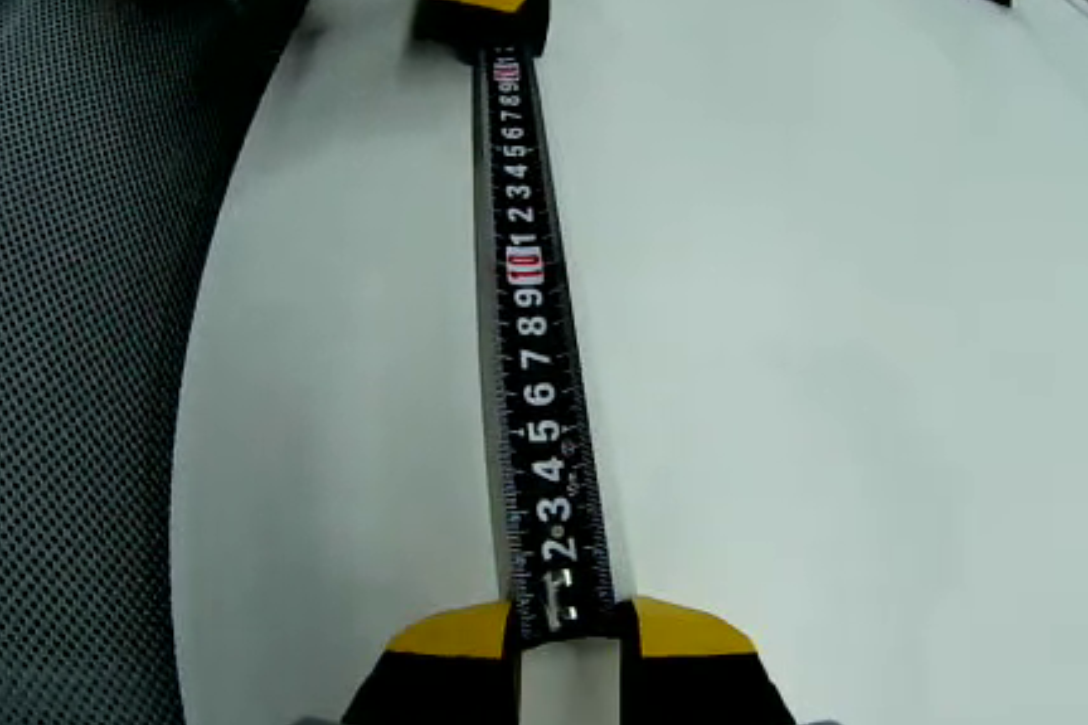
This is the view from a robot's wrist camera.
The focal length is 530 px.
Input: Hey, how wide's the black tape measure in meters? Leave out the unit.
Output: 0.023
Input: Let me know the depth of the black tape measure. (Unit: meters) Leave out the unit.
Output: 0.129
